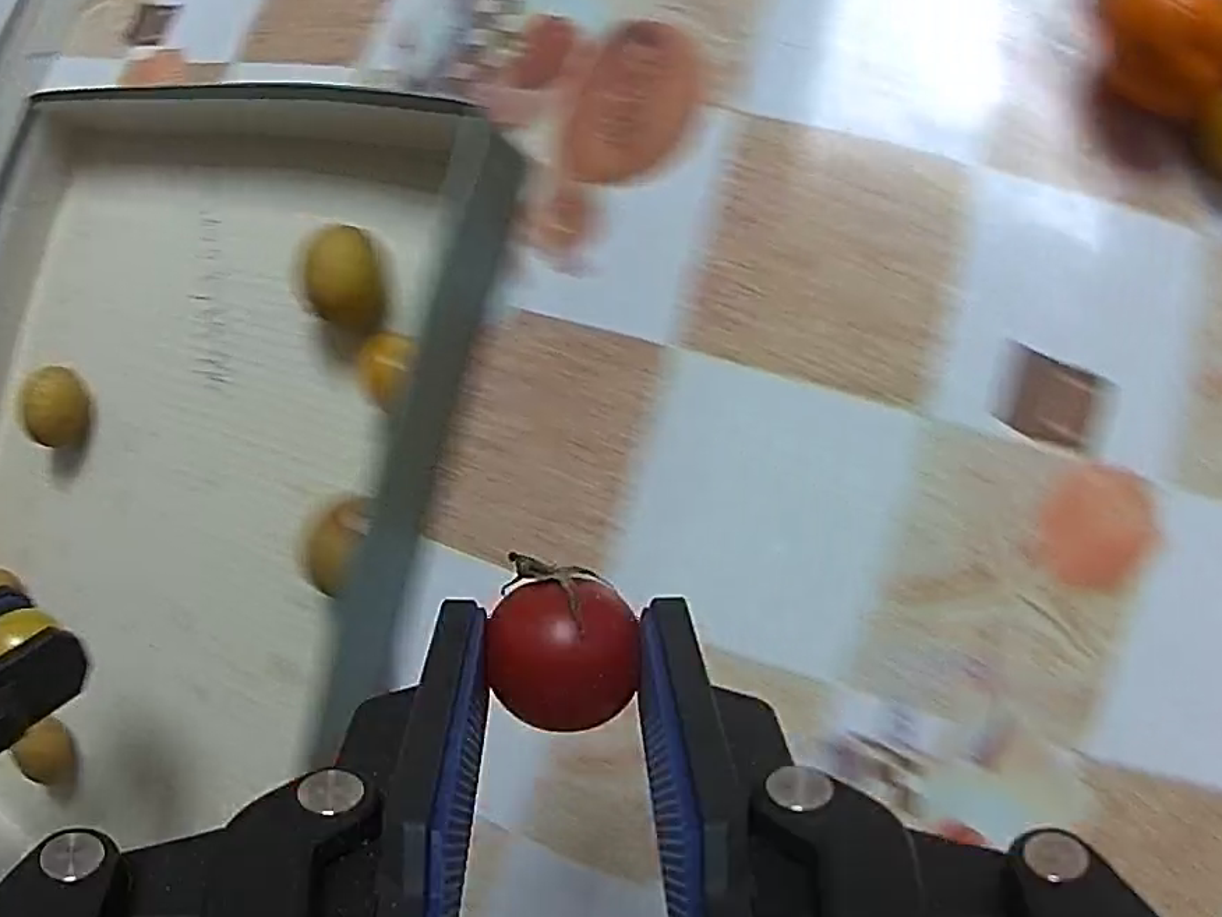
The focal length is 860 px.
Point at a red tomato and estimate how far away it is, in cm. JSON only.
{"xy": [564, 659], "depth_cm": 11.2}
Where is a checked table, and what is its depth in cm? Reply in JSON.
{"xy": [790, 437], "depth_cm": 19.8}
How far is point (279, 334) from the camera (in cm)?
24.8
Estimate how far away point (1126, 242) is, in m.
0.175
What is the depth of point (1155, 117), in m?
0.175
